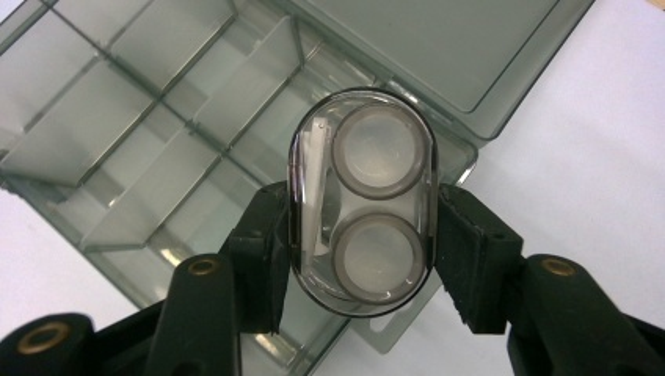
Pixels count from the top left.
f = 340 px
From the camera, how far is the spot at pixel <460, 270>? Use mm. 75 millimetres
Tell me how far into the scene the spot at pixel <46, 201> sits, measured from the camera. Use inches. 6.0 inches
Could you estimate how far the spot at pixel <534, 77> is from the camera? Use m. 0.167 metres
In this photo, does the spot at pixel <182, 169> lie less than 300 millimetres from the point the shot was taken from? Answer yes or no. yes
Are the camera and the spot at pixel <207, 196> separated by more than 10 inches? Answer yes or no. no
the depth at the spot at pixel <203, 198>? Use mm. 173 millimetres
